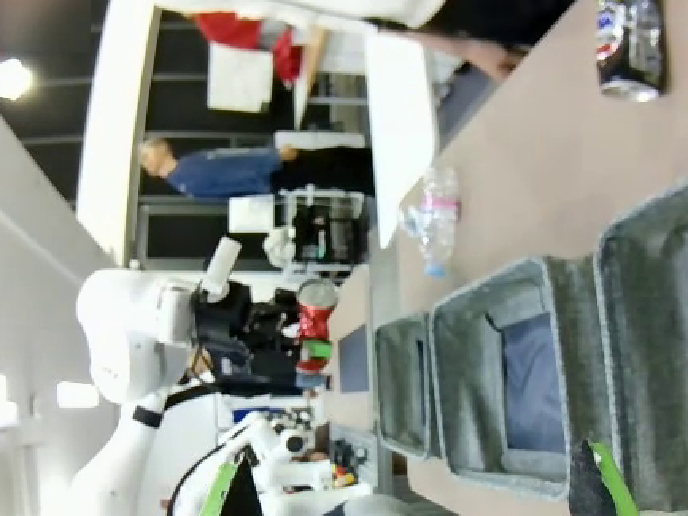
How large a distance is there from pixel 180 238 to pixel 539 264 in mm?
5736

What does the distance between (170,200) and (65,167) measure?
1189 millimetres

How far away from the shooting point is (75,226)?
424.2cm

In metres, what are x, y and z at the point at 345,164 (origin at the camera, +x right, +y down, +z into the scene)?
(0.006, -0.542, 3.328)

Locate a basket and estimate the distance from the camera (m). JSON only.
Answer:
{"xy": [669, 261], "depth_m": 0.393}

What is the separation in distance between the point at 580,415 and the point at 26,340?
352.0cm

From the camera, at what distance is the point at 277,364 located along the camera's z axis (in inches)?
27.63

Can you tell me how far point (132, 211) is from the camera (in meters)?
5.64

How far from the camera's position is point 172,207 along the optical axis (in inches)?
234.36

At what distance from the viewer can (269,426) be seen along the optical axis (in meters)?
2.20

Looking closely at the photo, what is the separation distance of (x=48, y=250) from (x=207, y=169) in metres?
1.46

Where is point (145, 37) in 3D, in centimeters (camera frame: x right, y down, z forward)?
(-222.6, -250.0, 595.3)

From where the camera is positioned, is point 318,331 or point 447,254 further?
point 447,254

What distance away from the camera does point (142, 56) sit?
5893mm

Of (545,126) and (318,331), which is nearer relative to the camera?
(545,126)

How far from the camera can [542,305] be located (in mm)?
611

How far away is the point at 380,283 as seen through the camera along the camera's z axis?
1.95 metres

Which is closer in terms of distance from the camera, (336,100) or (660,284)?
(660,284)
